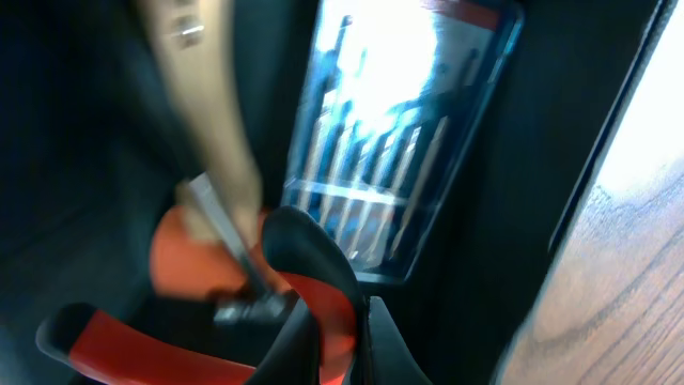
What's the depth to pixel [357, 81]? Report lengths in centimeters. Approximately 13.9 centimeters
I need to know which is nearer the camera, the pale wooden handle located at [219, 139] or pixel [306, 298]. Pixel [306, 298]
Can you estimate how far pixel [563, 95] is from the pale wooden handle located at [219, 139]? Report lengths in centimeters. Approximately 12.5 centimeters
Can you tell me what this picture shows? Red and black gripper fingers reach into a dark container holding a clear case of thin pieces, a pale handle and an orange object, with a wooden surface to the right.
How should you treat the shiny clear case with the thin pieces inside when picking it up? Grip it gently by its edges
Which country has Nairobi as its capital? Kenya
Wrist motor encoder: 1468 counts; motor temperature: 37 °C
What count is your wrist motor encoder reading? 1468 counts
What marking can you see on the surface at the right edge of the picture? It has dark, curving wood-grain lines.
